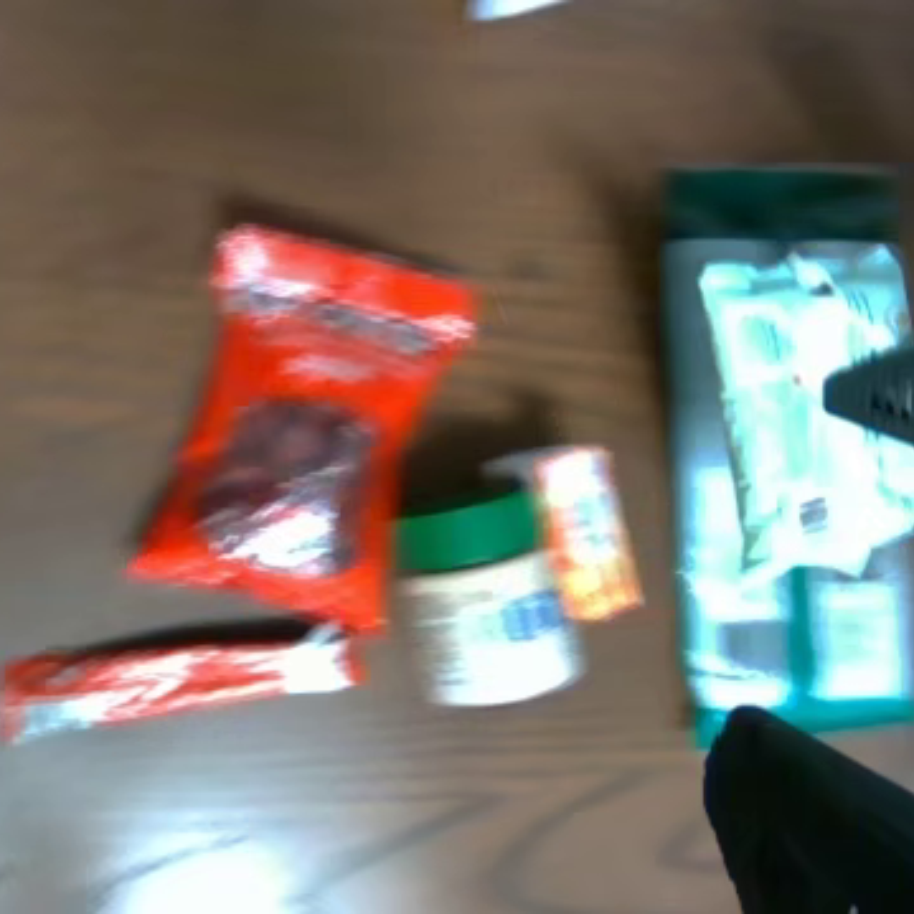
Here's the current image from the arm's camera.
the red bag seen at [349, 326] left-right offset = right by 0.5 centimeters
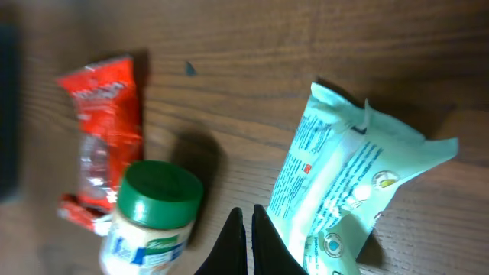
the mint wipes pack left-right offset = right by 6.3 centimeters
